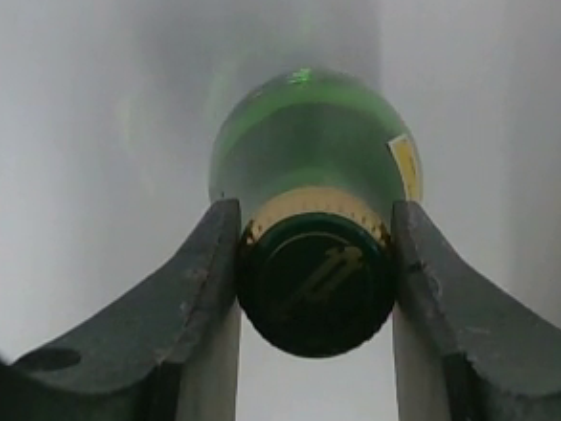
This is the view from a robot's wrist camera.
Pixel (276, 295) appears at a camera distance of 3.8 inches.
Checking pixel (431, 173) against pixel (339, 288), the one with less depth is pixel (339, 288).
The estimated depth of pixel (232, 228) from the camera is 5.3 inches.
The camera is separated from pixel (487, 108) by 12.5 inches.
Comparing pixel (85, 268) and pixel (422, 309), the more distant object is pixel (85, 268).
